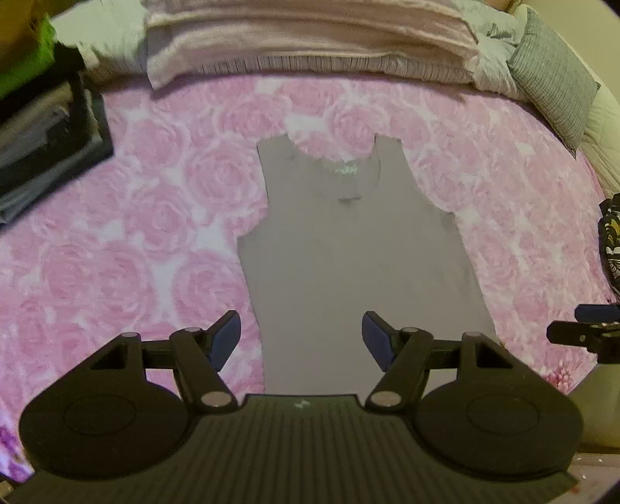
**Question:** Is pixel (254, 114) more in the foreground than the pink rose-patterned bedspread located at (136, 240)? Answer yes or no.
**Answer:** no

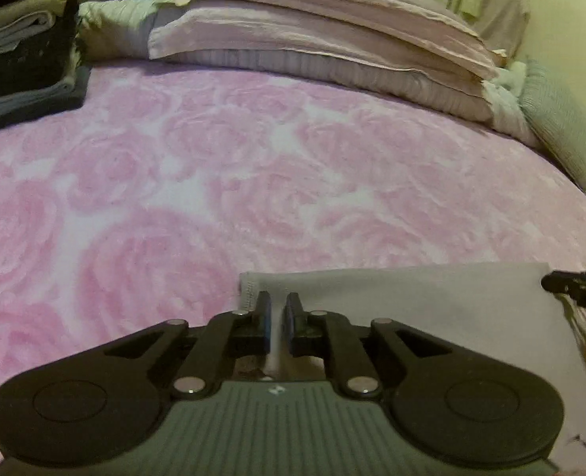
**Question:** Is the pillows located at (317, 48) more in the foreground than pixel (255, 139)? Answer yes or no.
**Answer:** no

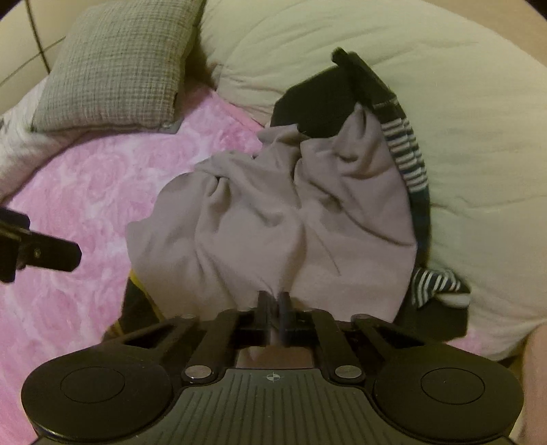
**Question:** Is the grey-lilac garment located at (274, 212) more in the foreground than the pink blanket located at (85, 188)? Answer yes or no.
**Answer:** yes

